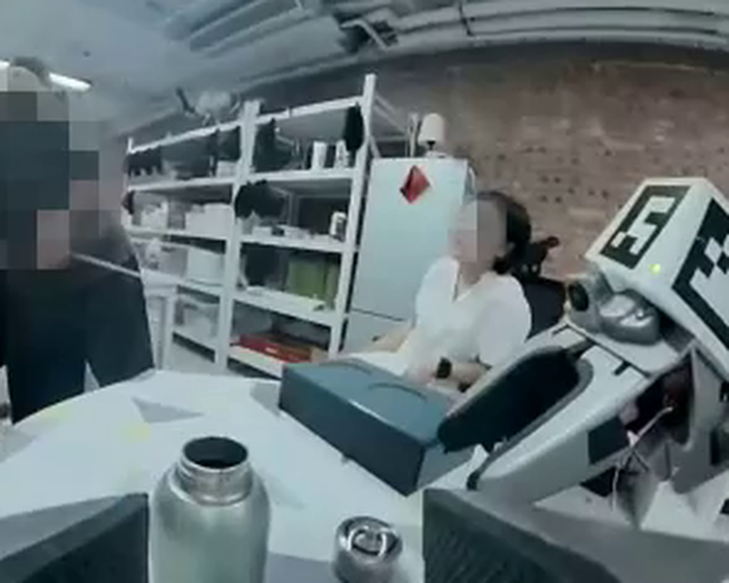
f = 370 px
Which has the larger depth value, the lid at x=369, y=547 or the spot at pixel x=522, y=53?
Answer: the spot at pixel x=522, y=53
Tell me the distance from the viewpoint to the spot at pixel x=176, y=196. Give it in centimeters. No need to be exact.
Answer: 310 cm
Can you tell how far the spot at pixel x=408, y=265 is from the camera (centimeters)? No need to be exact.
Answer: 191 cm
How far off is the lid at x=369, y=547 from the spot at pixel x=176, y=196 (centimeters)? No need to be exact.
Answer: 351 cm
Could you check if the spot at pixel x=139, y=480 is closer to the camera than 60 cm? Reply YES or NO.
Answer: YES
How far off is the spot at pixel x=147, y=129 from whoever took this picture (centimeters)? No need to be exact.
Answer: 383 cm
